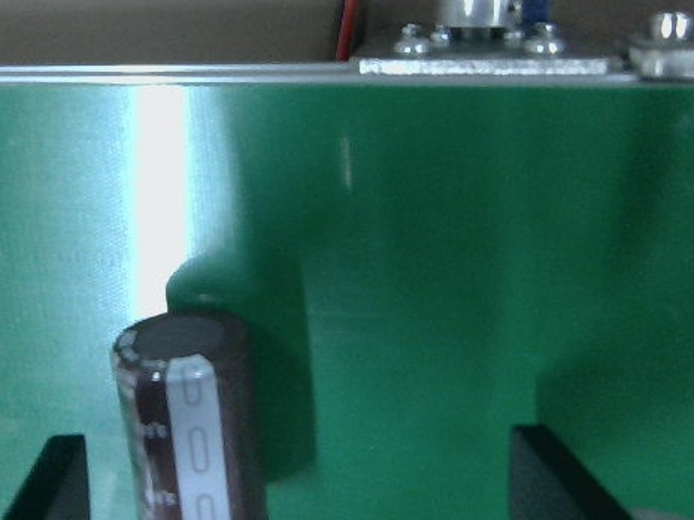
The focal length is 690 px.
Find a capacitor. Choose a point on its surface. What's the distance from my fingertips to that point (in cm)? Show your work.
Where the fingertips would meet: pixel (294, 443), depth ≈ 16.0 cm
Capacitor: pixel (181, 363), depth ≈ 14.2 cm
Ahead = object depth - fingertip depth = 14.2 - 16.0 = -1.8 cm
Right of the fingertips ≈ -2.4 cm
Down from the fingertips ≈ -2.3 cm
Distance = sqrt(ahead^2 + right^2 + down^2) = sqrt((-1.8)^2 + (-2.4)^2 + (-2.3)^2) = 3.8 cm
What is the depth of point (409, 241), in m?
0.15
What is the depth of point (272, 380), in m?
0.17
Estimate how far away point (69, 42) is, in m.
0.23
